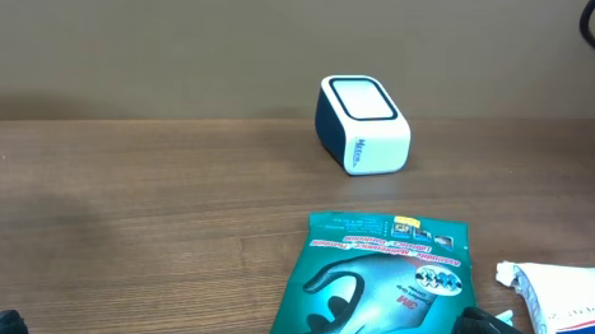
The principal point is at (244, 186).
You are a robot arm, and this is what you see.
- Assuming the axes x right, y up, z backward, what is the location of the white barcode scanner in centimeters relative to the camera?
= 13.8, 6.9, -48.6
